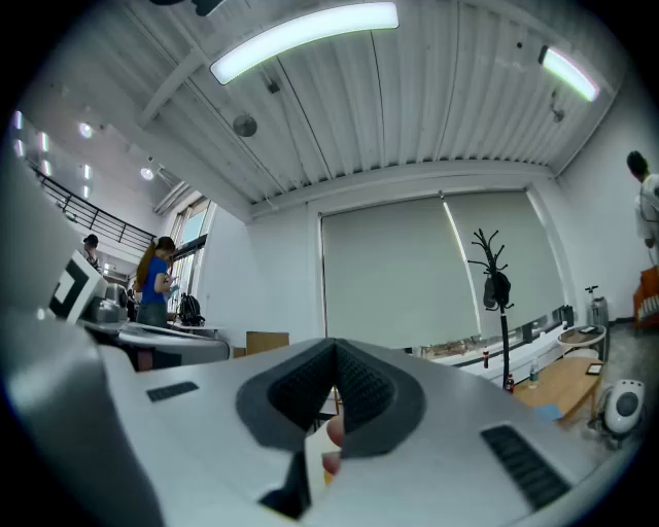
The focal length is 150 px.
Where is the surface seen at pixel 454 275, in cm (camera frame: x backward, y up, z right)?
(-151.2, -12.3, 136.8)

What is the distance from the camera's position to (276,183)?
1997 mm

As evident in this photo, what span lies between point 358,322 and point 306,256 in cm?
99.8

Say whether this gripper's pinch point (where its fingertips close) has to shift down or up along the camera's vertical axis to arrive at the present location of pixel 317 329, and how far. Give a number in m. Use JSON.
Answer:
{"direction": "down", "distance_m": 0.654}

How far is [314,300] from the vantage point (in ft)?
5.598

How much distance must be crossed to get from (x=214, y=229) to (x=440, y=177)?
4120 millimetres

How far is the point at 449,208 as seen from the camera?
5.662 ft

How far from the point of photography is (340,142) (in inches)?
58.76

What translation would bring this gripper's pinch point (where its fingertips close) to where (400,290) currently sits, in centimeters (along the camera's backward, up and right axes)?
(-154.8, -24.2, 74.4)

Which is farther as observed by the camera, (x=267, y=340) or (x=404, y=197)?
(x=404, y=197)

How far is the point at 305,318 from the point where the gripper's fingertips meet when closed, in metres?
1.688

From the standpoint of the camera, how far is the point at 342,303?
1807mm

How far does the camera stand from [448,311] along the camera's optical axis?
143.4 centimetres

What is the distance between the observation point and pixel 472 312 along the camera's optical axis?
134.4 cm

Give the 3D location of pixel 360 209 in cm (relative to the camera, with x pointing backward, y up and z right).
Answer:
(-208.6, 76.7, 37.5)

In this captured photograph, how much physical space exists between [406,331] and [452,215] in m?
1.568

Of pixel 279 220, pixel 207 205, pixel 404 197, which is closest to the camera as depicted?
pixel 404 197

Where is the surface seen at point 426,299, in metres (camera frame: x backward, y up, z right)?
(-1.543, -0.379, 1.016)

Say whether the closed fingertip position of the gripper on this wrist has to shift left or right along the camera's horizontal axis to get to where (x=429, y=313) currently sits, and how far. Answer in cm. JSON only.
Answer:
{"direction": "right", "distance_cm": 104.2}

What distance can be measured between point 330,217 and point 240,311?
1.859 meters

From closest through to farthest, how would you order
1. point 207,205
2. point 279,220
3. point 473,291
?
point 473,291 → point 279,220 → point 207,205

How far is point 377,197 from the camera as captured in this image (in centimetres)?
193.4

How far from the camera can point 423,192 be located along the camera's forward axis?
5.927ft

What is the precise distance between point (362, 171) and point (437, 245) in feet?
4.446

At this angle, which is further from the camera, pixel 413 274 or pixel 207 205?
pixel 207 205

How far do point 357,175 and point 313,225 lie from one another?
91.2 centimetres

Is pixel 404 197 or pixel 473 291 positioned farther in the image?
pixel 404 197
